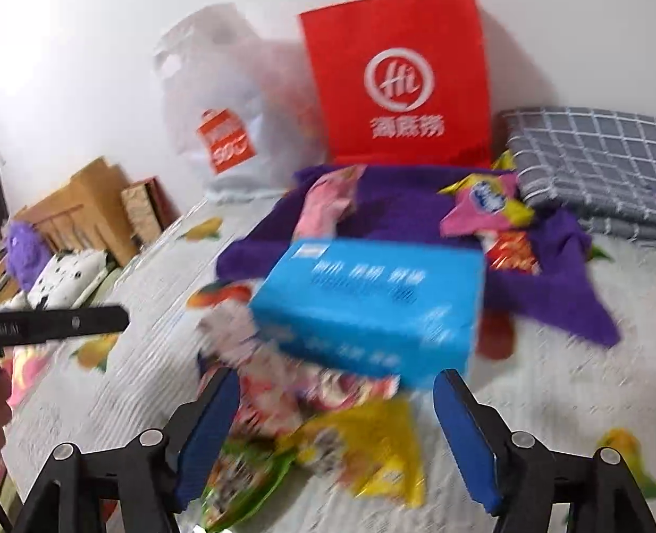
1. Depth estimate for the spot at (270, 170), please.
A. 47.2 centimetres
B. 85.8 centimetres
A.
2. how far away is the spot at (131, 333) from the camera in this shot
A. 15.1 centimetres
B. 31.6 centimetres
B.
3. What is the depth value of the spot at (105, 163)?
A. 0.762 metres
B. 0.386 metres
A.
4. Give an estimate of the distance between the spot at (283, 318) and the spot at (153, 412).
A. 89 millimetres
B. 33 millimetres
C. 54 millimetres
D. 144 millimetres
D.
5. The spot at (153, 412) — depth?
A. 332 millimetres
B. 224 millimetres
B.
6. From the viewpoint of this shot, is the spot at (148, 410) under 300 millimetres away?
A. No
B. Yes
B.
